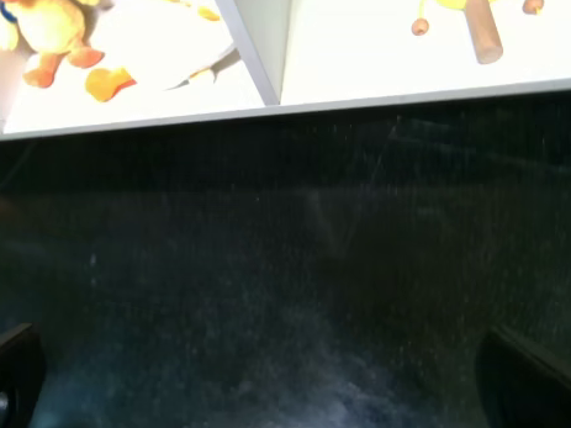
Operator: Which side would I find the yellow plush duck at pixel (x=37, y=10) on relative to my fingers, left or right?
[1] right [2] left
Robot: [2] left
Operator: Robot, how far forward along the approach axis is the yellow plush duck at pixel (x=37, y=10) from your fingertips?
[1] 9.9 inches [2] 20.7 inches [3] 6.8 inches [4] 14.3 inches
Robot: [4] 14.3 inches
